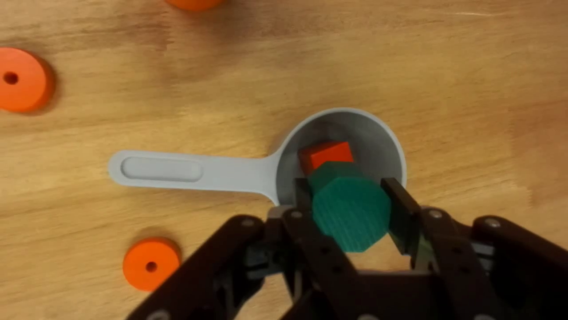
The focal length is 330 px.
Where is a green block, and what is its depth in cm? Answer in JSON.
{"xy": [350, 209], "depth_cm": 15.1}
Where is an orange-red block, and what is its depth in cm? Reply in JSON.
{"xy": [332, 154], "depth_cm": 21.5}
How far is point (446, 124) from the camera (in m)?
0.276
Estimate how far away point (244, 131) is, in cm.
23.5
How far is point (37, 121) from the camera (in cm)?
20.3
